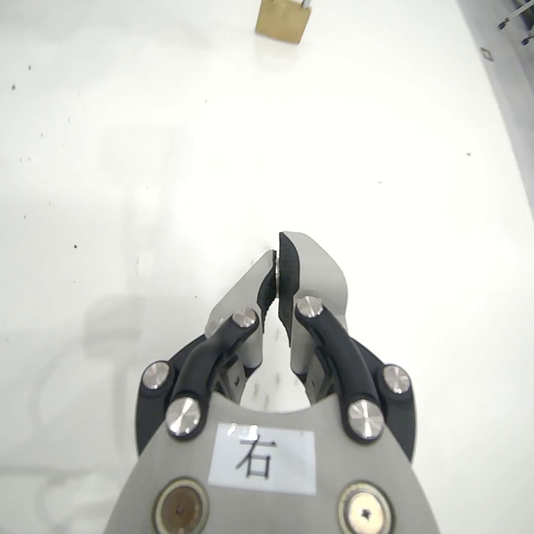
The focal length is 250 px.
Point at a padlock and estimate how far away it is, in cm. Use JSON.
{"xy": [283, 17], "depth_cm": 21.3}
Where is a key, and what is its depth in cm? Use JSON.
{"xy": [276, 270], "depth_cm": 11.4}
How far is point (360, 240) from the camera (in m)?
0.196
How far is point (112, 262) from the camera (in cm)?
15.4
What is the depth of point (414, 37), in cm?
26.7
